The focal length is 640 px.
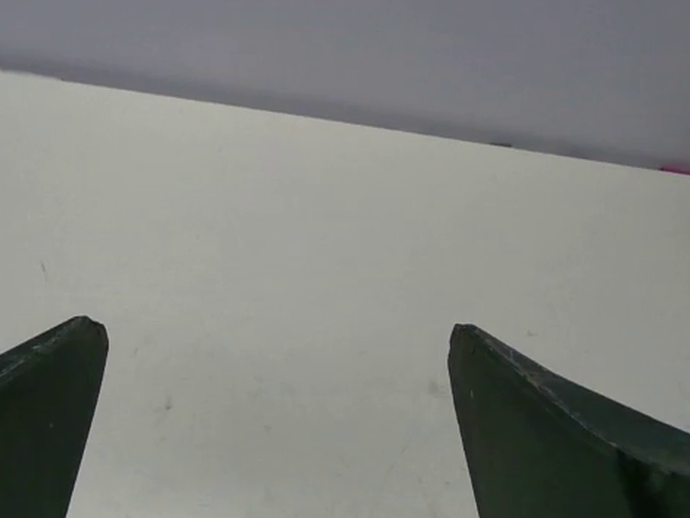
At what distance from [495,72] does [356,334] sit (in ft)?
0.88

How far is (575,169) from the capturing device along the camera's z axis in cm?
65.1

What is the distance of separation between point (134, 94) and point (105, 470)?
326 millimetres

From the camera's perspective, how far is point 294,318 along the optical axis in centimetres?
47.3

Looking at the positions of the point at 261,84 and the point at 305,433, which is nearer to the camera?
the point at 305,433

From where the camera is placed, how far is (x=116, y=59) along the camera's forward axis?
531mm

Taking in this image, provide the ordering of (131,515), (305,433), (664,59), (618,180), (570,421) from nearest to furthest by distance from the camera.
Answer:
(570,421) → (131,515) → (305,433) → (664,59) → (618,180)

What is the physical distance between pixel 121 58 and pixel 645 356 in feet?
1.66

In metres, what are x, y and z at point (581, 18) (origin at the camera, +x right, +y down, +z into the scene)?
(0.191, -0.195, 0.532)

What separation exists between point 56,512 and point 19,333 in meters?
0.33

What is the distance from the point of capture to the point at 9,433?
0.10m

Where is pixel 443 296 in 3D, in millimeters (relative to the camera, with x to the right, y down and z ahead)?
(78, 30, 522)

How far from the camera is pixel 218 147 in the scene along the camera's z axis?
0.54 m

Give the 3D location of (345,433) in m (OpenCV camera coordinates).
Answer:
(-0.001, 0.119, 0.436)

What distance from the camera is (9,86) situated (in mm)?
517

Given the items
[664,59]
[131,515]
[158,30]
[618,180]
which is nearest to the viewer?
[131,515]

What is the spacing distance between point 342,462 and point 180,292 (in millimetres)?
166

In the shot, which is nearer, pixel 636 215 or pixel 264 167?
pixel 264 167

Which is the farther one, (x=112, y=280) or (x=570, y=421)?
(x=112, y=280)

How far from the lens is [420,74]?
0.57 m

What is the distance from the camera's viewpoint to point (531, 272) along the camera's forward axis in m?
0.56

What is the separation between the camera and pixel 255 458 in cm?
40.9

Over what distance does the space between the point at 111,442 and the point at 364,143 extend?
1.124 feet
